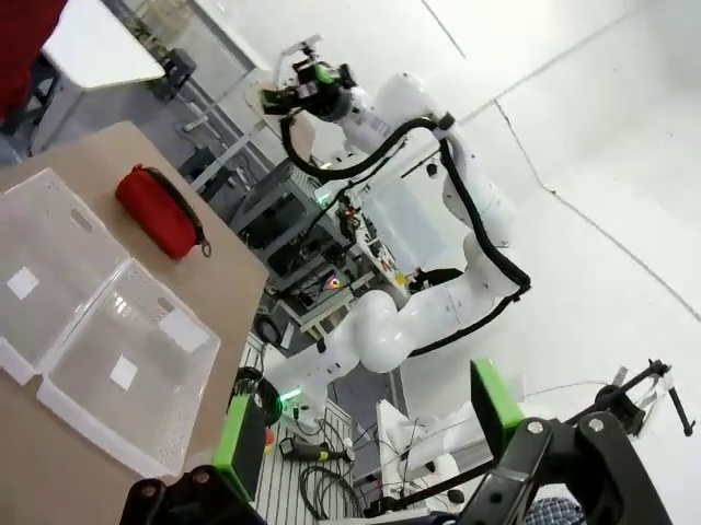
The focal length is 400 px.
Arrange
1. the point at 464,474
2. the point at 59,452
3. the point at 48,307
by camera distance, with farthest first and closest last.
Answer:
the point at 464,474 > the point at 48,307 > the point at 59,452

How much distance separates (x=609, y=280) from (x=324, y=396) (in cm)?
303.9

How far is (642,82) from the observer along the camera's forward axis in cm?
394.4

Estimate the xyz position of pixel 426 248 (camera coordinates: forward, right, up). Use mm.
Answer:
(2763, 524, 144)

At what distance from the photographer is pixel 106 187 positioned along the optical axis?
2.319ft

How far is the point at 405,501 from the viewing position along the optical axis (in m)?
0.964

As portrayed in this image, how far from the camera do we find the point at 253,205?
2.616 metres

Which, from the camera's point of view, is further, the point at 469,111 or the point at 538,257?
the point at 469,111

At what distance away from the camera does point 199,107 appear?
12.319 ft

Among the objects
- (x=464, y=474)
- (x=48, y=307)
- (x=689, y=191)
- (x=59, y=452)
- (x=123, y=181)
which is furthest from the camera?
(x=689, y=191)

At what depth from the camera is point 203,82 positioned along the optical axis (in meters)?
3.770

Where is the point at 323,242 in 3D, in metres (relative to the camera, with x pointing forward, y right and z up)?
(2.862, -0.204, 0.195)

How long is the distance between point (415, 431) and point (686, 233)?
10.401 ft

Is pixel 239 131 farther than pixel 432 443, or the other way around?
pixel 239 131

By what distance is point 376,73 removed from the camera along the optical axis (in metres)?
3.968

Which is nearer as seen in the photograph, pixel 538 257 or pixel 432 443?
pixel 432 443

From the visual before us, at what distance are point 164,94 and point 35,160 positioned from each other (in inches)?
123.72

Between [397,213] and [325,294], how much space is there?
0.869 meters

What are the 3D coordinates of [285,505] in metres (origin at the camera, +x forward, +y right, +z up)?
(0.806, -0.155, -0.551)

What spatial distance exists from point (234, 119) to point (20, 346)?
13.153ft

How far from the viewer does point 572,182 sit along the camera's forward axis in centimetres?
434.3

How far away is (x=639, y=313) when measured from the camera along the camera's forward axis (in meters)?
2.549

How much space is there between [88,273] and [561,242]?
4.115 m
